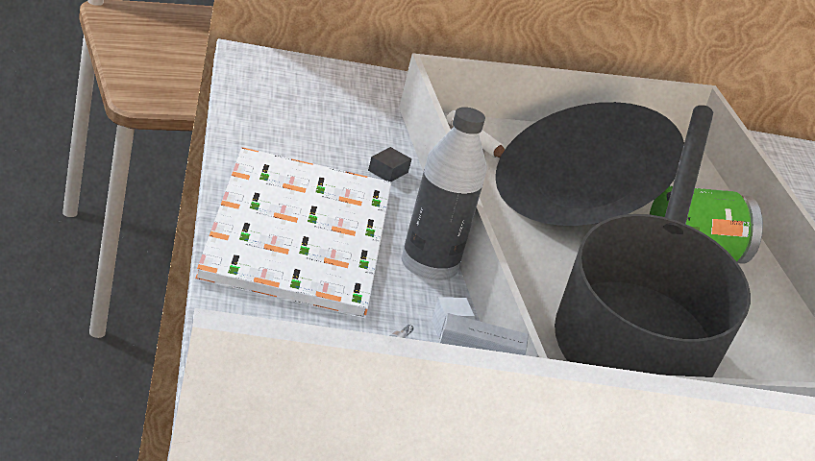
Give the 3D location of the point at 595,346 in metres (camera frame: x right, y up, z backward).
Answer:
(0.177, -0.109, -1.462)

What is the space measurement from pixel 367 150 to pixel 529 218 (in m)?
0.208

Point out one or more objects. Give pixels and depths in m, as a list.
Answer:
- pot (654, 286): 1.596 m
- plate (589, 163): 1.786 m

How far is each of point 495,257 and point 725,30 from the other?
0.683m

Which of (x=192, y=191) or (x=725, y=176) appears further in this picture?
(x=192, y=191)

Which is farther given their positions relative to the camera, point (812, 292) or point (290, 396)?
point (812, 292)

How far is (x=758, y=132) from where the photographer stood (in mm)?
2051

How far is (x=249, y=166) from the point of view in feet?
5.488

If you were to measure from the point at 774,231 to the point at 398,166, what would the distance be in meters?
0.439

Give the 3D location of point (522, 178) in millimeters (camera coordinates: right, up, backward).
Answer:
(132, 60, -1787)

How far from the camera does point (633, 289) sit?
1.594m

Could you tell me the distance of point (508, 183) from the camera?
5.826ft

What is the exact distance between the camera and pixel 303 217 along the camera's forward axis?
161.2 cm

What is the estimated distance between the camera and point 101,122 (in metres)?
3.361

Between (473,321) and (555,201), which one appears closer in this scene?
(473,321)

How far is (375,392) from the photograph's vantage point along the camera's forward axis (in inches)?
39.64

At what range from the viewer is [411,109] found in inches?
72.17

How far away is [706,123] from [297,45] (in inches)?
24.10
